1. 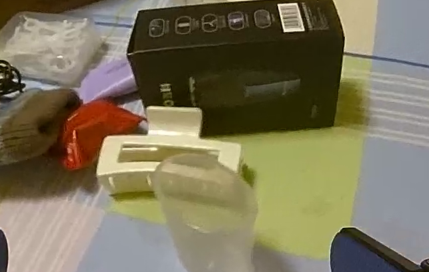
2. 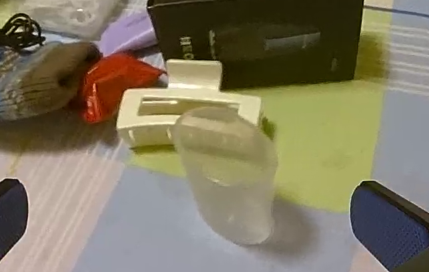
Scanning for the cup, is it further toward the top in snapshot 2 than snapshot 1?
yes
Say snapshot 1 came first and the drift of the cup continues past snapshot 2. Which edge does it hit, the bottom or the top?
the top
